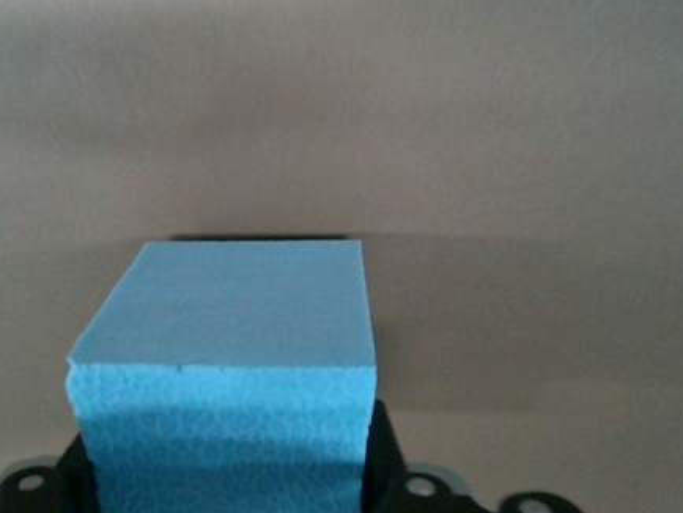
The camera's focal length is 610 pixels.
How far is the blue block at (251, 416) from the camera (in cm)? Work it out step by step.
True span: about 5.5 cm
Endpoints: (76, 416), (369, 416)
Span in the image = 369 - 76 = 293 px
Depth = focal length * true span / span in the image = 610 * 5.5 / 293 = 11.5 cm
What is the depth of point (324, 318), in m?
0.125
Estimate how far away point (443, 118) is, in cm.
15.1
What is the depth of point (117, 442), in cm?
11.7
